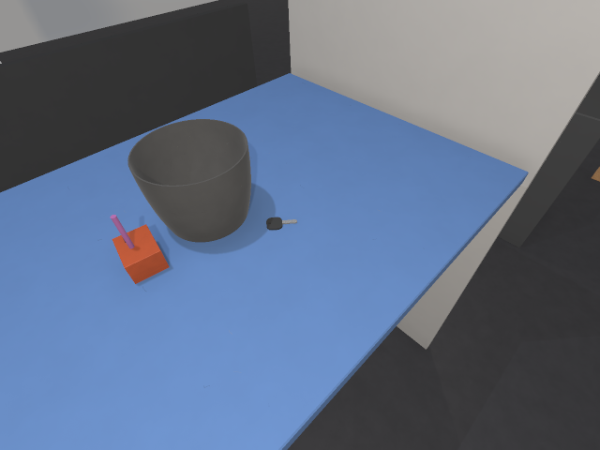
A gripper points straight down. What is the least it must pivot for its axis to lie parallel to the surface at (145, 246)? 90°
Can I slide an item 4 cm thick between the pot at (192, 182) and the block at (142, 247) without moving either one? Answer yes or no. no
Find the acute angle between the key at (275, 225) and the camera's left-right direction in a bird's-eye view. 6°
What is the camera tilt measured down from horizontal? 47°
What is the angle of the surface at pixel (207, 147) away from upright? 5°
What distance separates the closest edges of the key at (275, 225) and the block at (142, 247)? 16 cm
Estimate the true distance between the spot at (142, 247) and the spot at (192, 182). 17 cm
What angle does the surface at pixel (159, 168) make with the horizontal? 84°
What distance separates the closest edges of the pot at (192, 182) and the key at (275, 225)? 3 cm
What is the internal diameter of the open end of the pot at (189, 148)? 16 cm
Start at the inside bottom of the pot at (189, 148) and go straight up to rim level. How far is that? 12 cm
